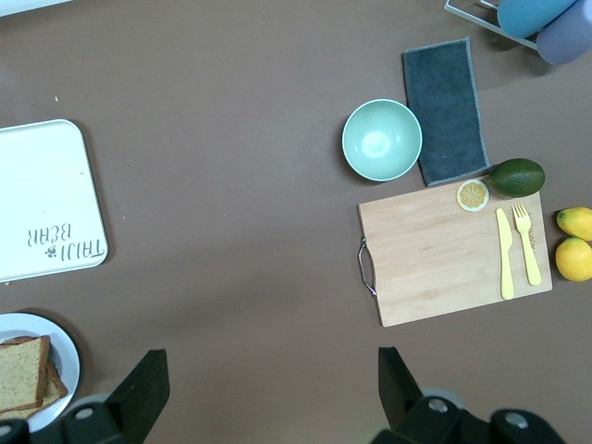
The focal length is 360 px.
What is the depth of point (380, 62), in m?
0.625
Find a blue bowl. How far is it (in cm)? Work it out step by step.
Position in the image: (381, 141)
Opposite edges: (353, 169), (410, 111)
Span in the image = sqrt((410 - 353)**2 + (169 - 111)**2) = 81 px
True span ~ 13.4 cm
Distance from the camera = focal length * true span / span in the image = 360 * 13.4 / 81 = 59.6 cm
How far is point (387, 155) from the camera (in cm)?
62.9
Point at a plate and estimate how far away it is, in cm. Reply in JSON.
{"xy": [15, 324], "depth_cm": 64.9}
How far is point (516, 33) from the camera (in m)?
0.584
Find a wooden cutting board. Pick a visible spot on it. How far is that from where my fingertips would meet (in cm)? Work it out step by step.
Where the fingertips would meet: pixel (274, 353), depth ~ 16.4 cm
Wooden cutting board: pixel (435, 250), depth ~ 65.3 cm
Ahead = object depth - fingertip depth = 65.3 - 16.4 = 48.9 cm
Right of the fingertips ~ 26.2 cm
Down from the fingertips ~ -1.1 cm
Distance = sqrt(ahead**2 + right**2 + down**2) = sqrt(48.9**2 + 26.2**2 + (-1.1)**2) = 55.5 cm
